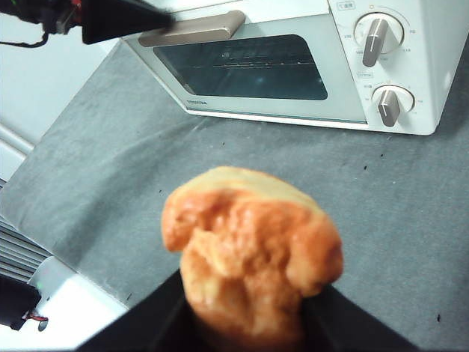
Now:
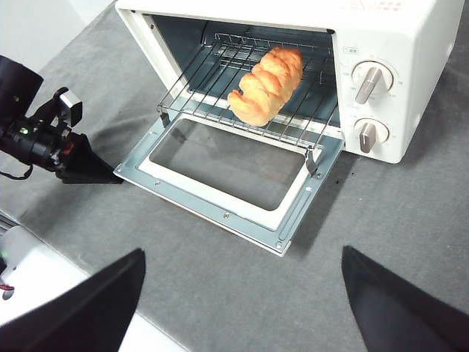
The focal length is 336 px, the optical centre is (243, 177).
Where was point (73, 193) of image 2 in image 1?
[98, 218]
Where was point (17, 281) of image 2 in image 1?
[50, 311]
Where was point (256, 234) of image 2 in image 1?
hidden
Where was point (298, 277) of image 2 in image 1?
hidden
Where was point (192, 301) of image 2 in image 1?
hidden
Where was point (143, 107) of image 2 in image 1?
[159, 123]
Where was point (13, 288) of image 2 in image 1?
[47, 319]
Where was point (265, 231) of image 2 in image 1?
hidden
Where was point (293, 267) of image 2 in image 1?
hidden
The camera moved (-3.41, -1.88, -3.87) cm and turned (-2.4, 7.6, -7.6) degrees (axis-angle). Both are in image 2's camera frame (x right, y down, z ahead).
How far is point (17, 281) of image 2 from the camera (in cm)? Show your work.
Same point in image 1: (50, 311)
Lens distortion: small
With the camera's turn undone = (50, 311) rotated by (2.4, -7.6, 7.6) degrees = (-28, 275)
Parallax in x = -28 - 17 = -45 px
Pixels from centre = -28 - 243 = -271 px
Depth = (focal length * move right - pixels from centre * move ahead) / parallax = (336 * (-3.41) - (-271) * (-3.87)) / (-45) = (-1145.76 - 1048.77) / (-45) = -2194.53 / (-45) = 48.8 cm
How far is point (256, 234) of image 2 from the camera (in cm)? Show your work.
Same point in image 1: hidden, so can't triangulate
Estimated depth ~ 37.5 cm
